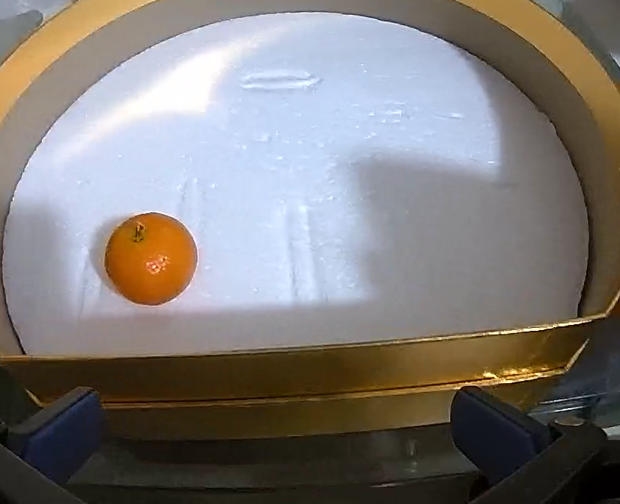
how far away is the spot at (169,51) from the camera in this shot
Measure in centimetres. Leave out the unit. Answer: 38.0
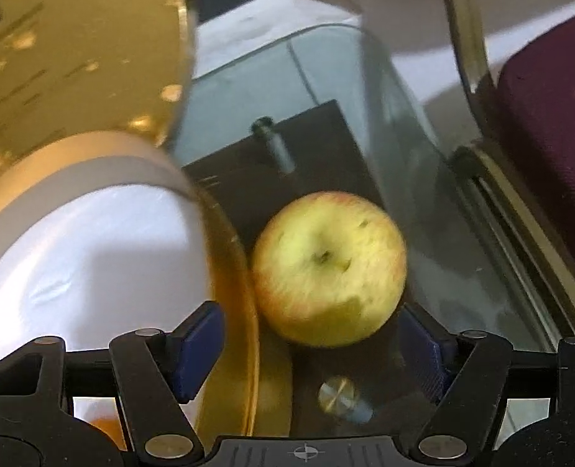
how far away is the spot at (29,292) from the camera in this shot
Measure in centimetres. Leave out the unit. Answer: 35.3
